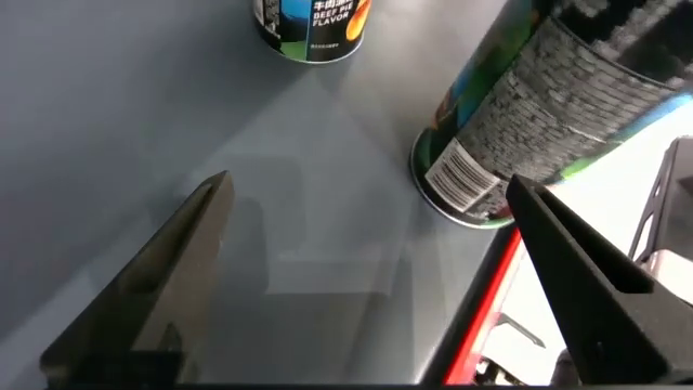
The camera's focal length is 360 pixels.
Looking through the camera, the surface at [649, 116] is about 96 millimetres away.
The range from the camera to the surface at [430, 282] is 156 millimetres.
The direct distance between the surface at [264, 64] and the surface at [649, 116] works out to 168 millimetres.
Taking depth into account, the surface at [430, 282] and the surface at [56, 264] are 151 millimetres apart.
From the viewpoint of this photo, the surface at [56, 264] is 136 millimetres away.
